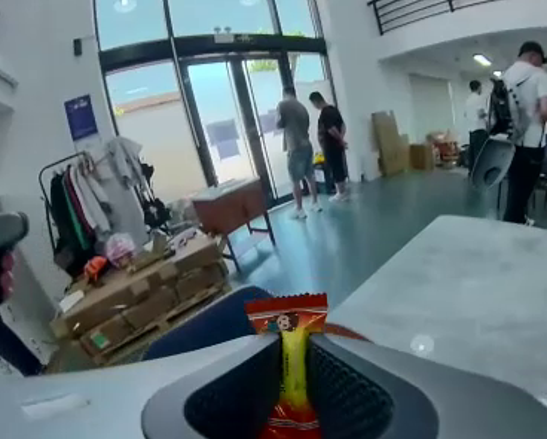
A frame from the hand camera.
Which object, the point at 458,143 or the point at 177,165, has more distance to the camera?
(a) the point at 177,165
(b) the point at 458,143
(b) the point at 458,143
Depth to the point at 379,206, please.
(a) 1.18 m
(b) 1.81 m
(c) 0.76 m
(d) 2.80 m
(d) 2.80 m
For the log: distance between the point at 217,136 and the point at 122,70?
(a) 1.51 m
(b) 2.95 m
(a) 1.51 m
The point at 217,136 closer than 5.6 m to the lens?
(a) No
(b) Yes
(b) Yes
